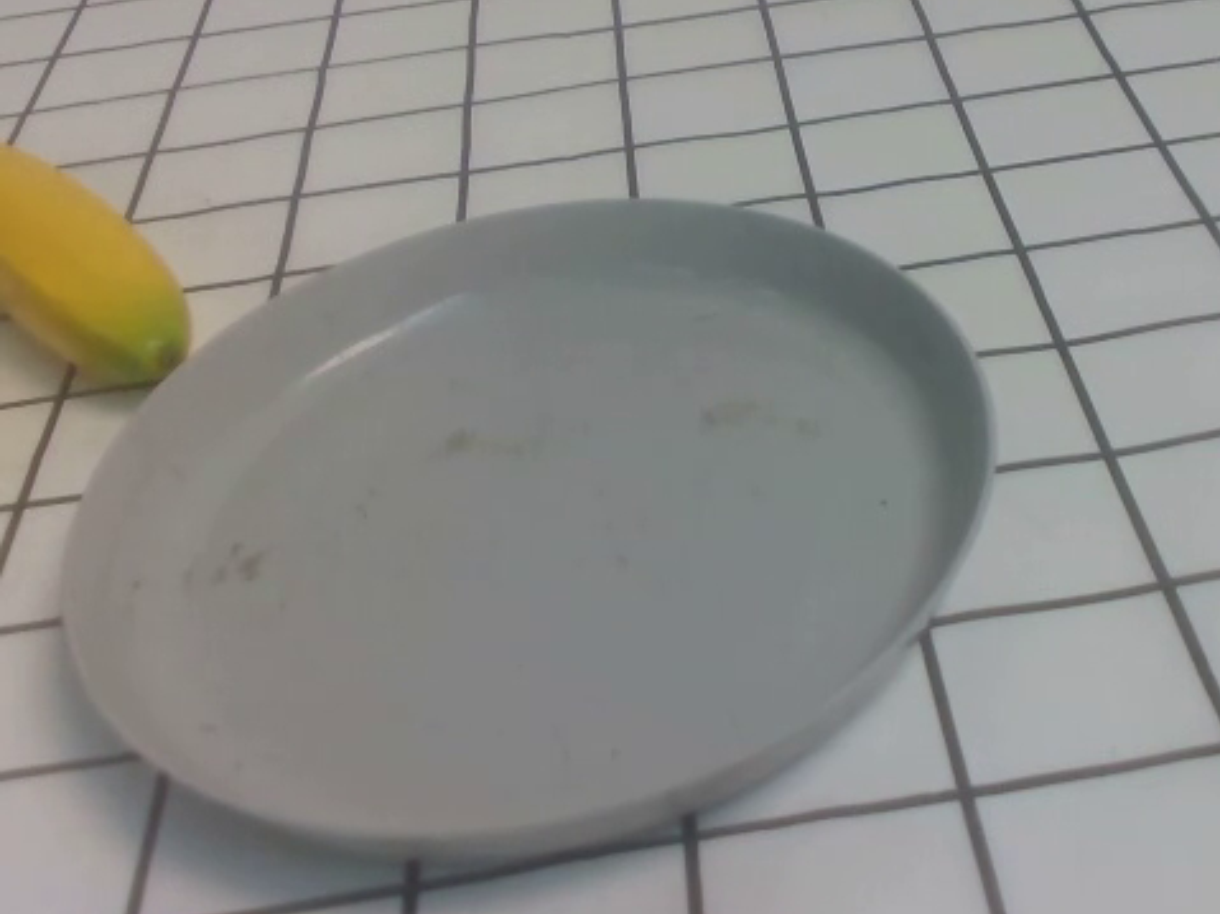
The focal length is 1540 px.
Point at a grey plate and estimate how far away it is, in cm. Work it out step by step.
Position in the image: (513, 543)
Edges: (73, 646), (990, 417)
Span in pixels = √((990 − 73)² + (646 − 417)²) = 945 px
Actual span ≈ 18.9 cm
Depth = focal length × actual span / span in pixels = 1540 × 18.9 / 945 = 30.8 cm
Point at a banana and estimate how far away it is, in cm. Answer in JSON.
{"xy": [87, 288], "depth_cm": 37.6}
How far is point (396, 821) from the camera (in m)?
0.28
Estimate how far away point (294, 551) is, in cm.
33.8
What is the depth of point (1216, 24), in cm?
48.6
